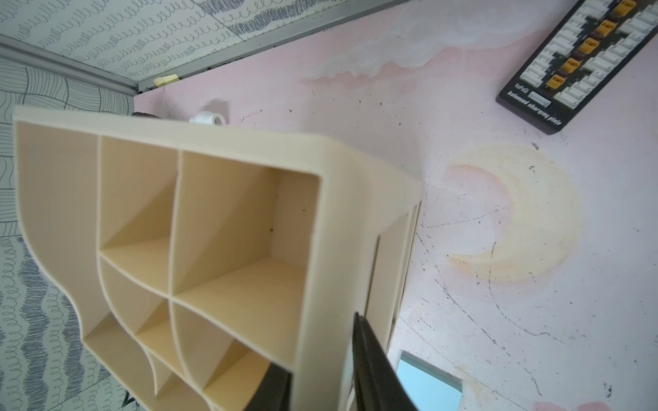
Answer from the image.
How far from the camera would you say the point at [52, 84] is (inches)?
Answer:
19.2 in.
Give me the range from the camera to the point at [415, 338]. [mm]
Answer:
315 mm.
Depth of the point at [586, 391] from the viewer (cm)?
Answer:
24.2 cm.
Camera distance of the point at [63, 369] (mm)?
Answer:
517 mm.
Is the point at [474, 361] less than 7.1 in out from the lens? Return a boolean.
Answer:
False
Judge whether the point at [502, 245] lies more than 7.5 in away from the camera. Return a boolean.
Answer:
True
